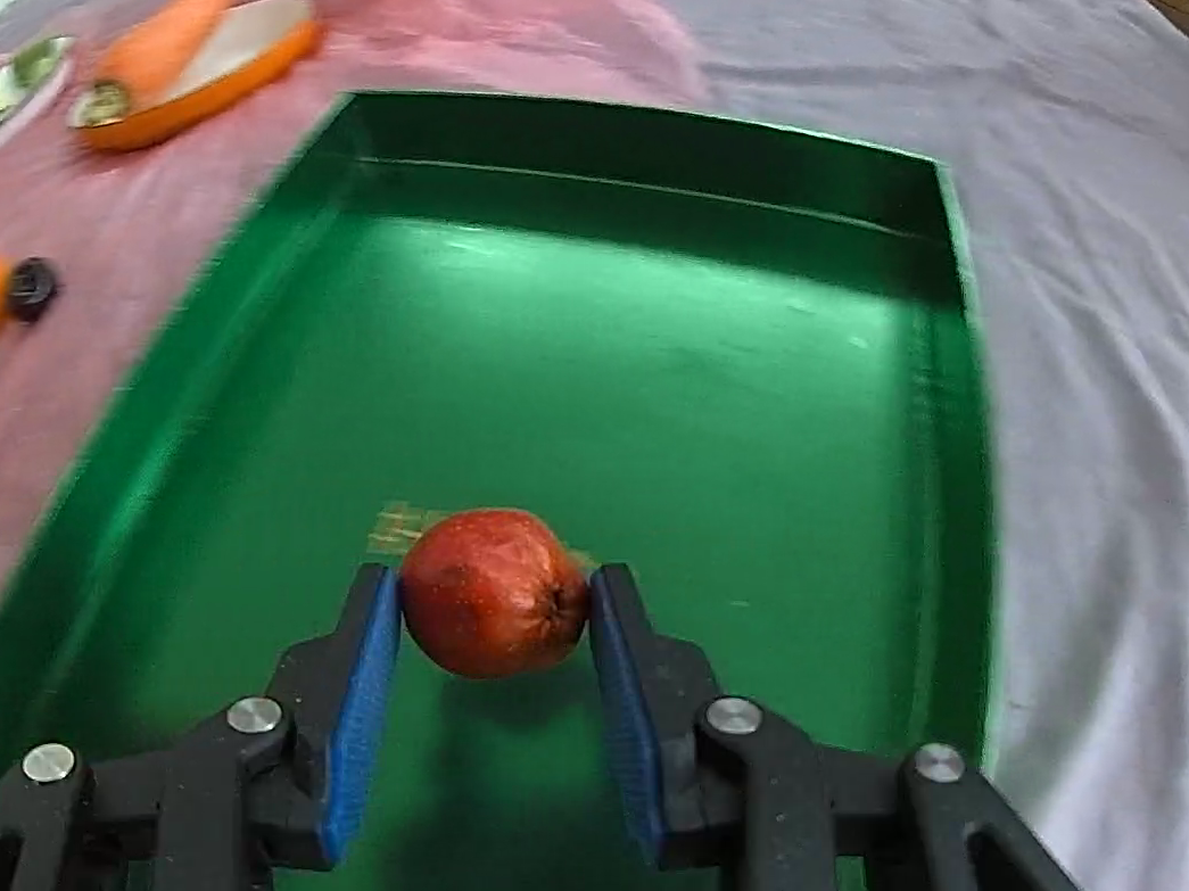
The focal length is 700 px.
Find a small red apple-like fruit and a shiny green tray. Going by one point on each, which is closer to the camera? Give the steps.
Small red apple-like fruit: at (496, 601), depth ≈ 10.6 cm
Shiny green tray: at (692, 339), depth ≈ 19.6 cm
Depths: 10.6 < 19.6
Answer: small red apple-like fruit
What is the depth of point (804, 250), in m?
0.210
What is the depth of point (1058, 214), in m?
0.202
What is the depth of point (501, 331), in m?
0.207
